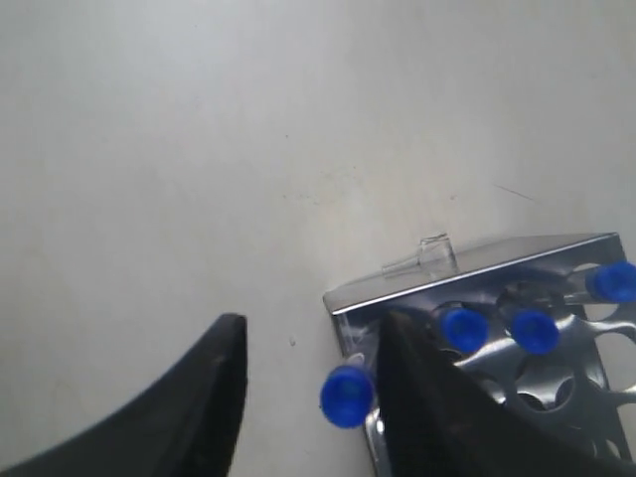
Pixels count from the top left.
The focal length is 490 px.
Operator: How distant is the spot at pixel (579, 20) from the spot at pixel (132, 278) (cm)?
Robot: about 28.7 cm
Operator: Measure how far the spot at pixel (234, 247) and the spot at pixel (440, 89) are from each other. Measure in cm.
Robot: about 14.4 cm
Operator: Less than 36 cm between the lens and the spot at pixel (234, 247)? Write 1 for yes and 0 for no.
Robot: 1
